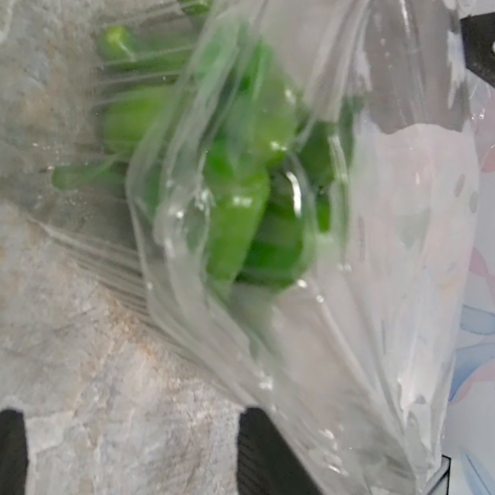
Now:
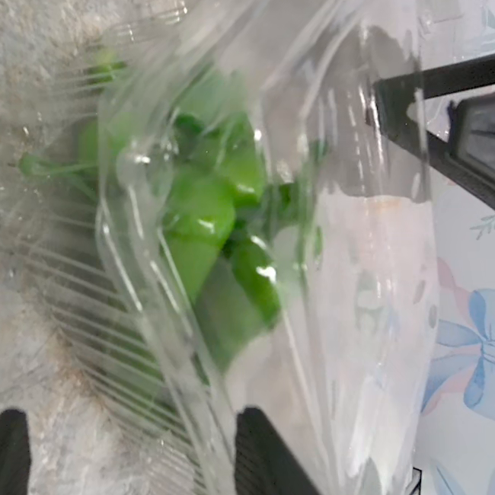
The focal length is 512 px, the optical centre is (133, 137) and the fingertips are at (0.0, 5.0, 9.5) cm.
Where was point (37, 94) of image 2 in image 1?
[91, 50]
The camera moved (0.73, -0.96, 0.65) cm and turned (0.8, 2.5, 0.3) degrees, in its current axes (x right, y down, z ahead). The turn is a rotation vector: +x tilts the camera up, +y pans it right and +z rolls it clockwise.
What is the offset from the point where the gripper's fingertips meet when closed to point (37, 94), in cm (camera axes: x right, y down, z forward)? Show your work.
Match in image 1: (91, 50)
Lens distortion: small, but non-square pixels can throw off triangulation
Depth by eye ≈ 13.4 cm
Right of the camera = (x - centre x) × depth / focal length = (37 - 133) × 13.4 / 512 = -2.5 cm
Down from the camera = (y - centre y) × depth / focal length = (94 - 137) × 13.4 / 512 = -1.1 cm
From the fingertips = (right, down, depth) - fingertips = (-2.5, -1.1, 13.4) - (0.0, 5.0, 9.5) = (-2.5, -6.1, 3.9) cm
If I closed now, would that point be between the fingertips? no
